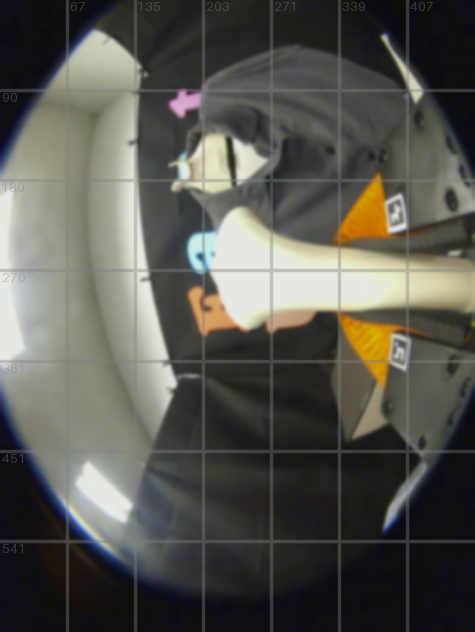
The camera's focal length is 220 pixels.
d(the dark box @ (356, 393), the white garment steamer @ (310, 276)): 647 mm
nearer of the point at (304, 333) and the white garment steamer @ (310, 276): the white garment steamer @ (310, 276)
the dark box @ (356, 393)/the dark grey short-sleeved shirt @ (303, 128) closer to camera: the dark grey short-sleeved shirt
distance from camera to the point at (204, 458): 895 mm
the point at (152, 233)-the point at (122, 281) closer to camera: the point at (152, 233)
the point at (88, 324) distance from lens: 1621 mm
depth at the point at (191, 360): 1401 mm
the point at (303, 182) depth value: 302 mm
